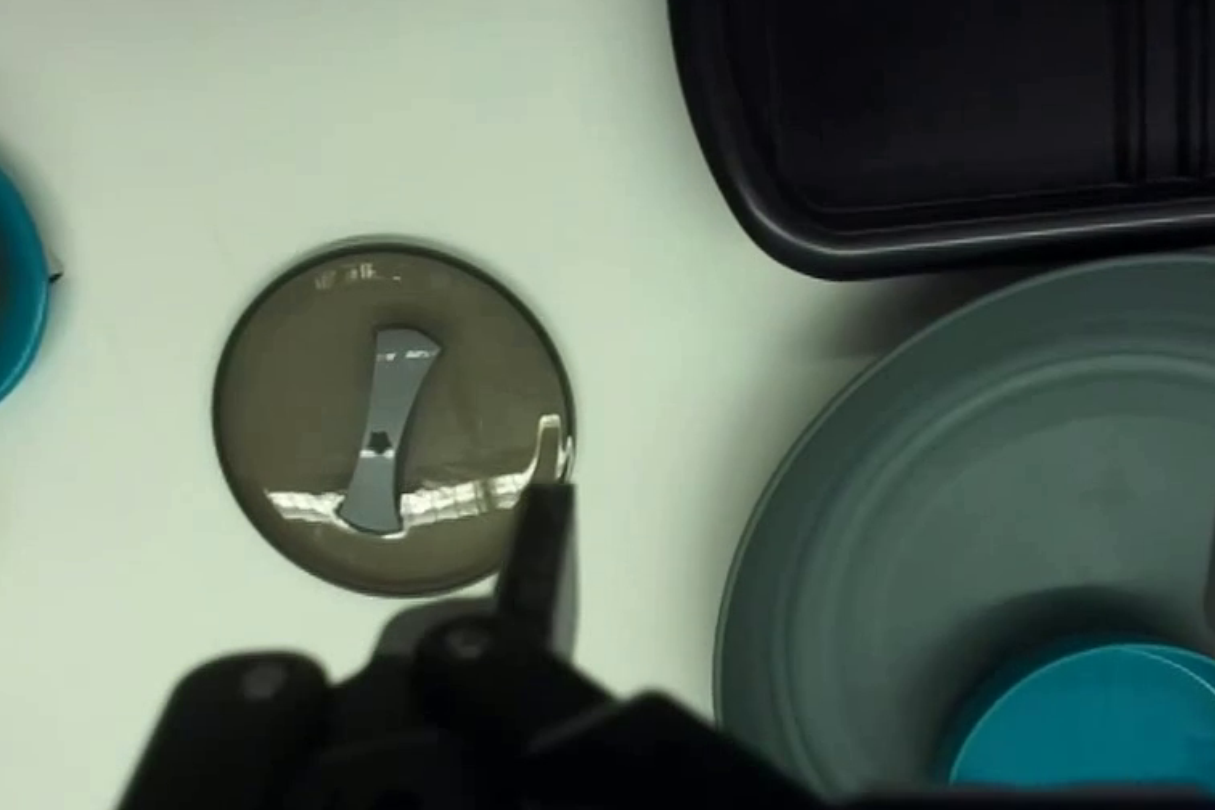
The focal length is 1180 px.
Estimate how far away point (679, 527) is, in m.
0.375
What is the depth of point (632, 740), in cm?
9.3
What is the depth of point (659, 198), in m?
0.351
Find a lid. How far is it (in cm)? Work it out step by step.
Position in the image: (388, 389)
Opposite edges: (286, 555), (489, 281)
Apparent size = sqrt((489 - 286)**2 + (555 - 281)**2) = 341 px
True size ~ 11.1 cm
Distance = focal length * true size / apparent size = 1180 * 11.1 / 341 = 38.4 cm
